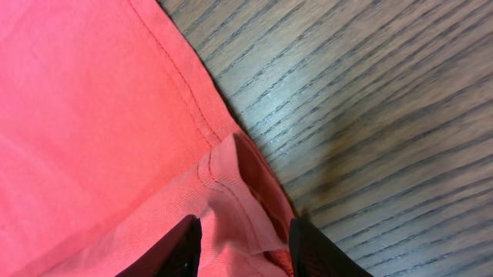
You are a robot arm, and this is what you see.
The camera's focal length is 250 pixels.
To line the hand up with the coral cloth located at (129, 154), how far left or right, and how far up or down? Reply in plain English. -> 6.7 cm to the left and 0.3 cm up to line up with the coral cloth.
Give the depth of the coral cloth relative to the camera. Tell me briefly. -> Approximately 14.3 cm.
